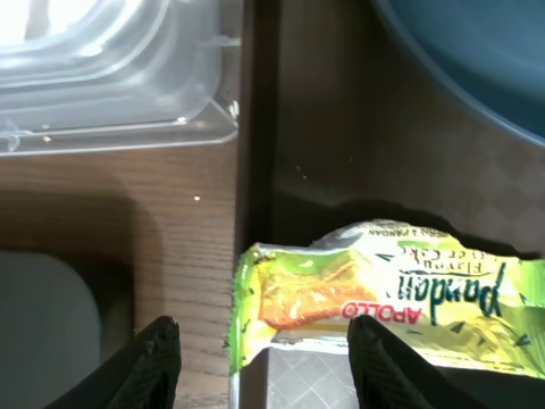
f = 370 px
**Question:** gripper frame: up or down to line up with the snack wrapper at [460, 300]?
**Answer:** Move the gripper down.

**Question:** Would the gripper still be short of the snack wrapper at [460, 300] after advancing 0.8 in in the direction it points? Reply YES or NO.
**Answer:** YES

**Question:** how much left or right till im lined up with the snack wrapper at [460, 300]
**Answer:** For the snack wrapper at [460, 300]: 8.3 cm right.

